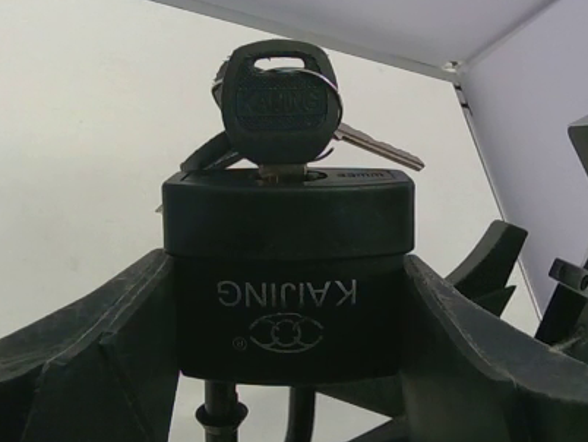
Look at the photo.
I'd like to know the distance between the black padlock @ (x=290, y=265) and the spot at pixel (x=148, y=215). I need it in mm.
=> The real-world distance between the black padlock @ (x=290, y=265) and the spot at pixel (x=148, y=215) is approximately 312 mm.
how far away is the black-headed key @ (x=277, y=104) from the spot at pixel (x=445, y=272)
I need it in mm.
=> The distance from the spot at pixel (x=445, y=272) to the black-headed key @ (x=277, y=104) is 495 mm.
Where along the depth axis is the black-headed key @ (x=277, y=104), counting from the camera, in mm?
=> The z-distance from the camera to the black-headed key @ (x=277, y=104) is 130 mm.
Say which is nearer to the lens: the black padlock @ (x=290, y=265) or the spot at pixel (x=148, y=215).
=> Of the black padlock @ (x=290, y=265) and the spot at pixel (x=148, y=215), the shallower in depth is the black padlock @ (x=290, y=265).
